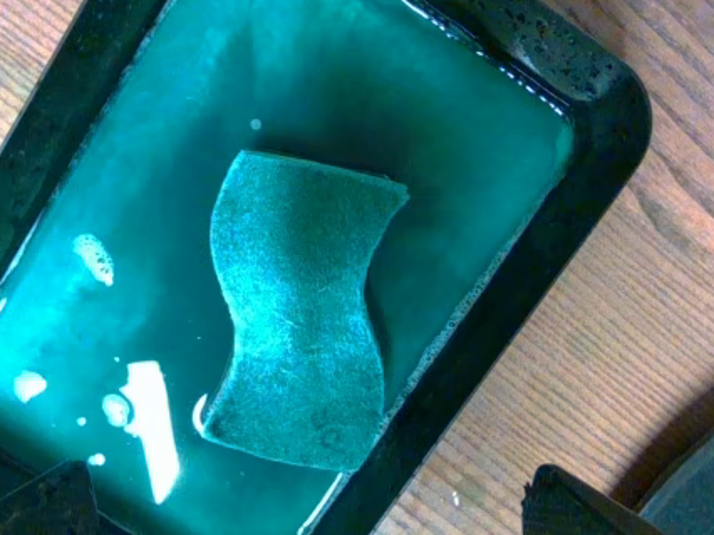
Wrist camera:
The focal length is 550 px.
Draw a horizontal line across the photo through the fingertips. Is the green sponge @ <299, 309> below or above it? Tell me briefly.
In the photo, the green sponge @ <299, 309> is above the fingertips.
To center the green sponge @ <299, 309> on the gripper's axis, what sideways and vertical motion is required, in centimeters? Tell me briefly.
It's 0.4 centimeters left and 2.2 centimeters down.
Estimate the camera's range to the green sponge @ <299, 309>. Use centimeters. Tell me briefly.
The depth is 20.7 centimeters.
